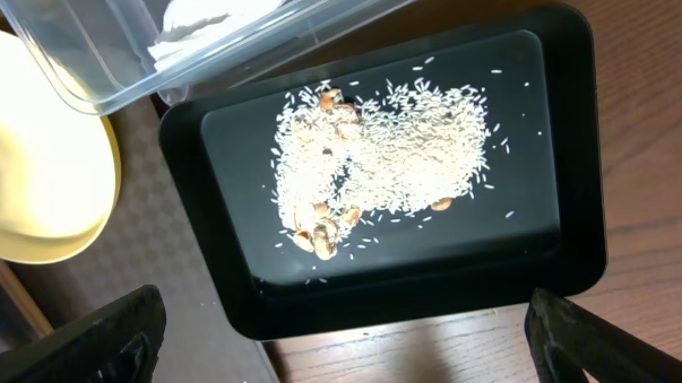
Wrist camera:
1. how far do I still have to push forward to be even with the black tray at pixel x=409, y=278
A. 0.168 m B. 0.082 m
A
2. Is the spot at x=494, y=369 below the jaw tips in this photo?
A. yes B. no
A
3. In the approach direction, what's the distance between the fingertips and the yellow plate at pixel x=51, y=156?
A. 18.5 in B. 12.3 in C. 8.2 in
C
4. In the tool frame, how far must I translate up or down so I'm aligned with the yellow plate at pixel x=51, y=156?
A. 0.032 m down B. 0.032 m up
A
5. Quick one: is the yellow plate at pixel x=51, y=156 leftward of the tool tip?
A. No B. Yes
B
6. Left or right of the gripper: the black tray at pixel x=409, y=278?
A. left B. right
B
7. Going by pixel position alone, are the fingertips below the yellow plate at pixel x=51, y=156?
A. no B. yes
B
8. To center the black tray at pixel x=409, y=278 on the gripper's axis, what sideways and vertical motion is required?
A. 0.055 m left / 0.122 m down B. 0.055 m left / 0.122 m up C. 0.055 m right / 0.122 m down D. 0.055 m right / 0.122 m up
C
